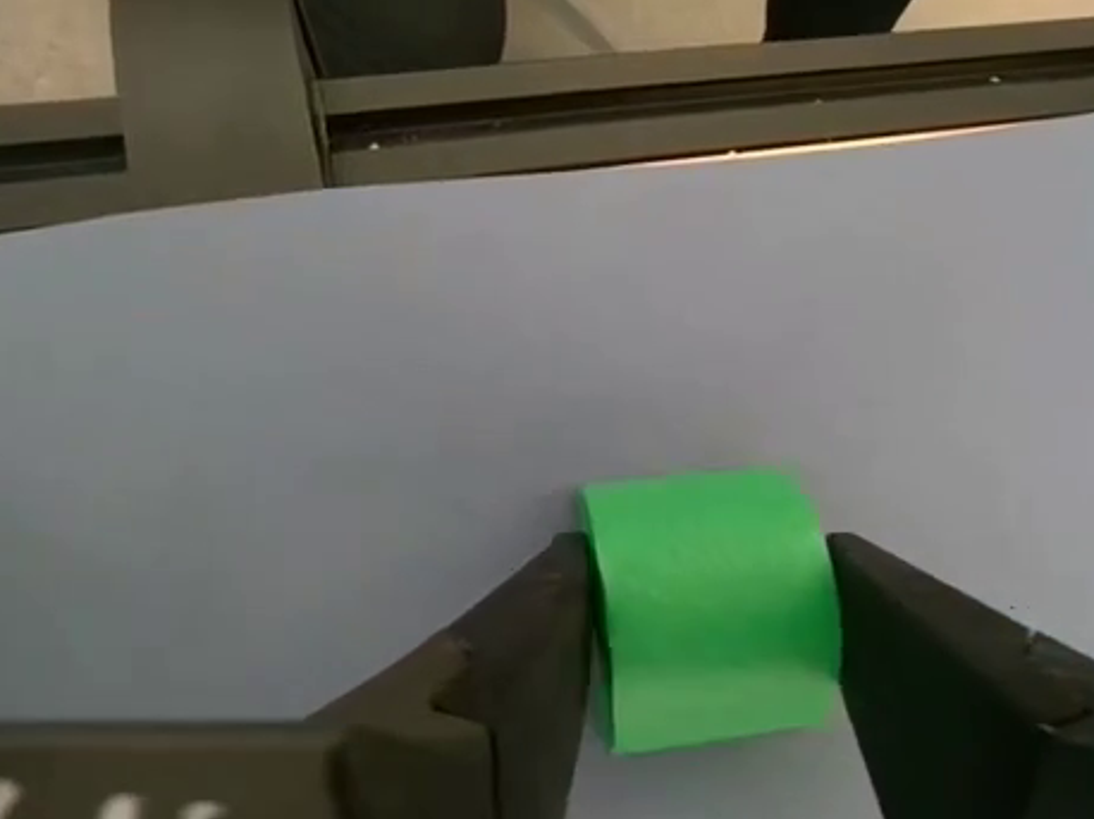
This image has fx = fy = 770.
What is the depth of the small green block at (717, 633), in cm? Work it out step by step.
Actual span: about 3.5 cm
Edge pixels: (699, 473), (730, 739)
Span in pixels = sqrt((730 - 699)^2 + (739 - 473)^2) = 268 px
Depth = focal length * actual span / span in pixels = 770 * 3.5 / 268 = 10.1 cm
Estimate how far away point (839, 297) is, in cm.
13.2
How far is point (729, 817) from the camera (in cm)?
11.3
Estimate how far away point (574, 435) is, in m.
0.119
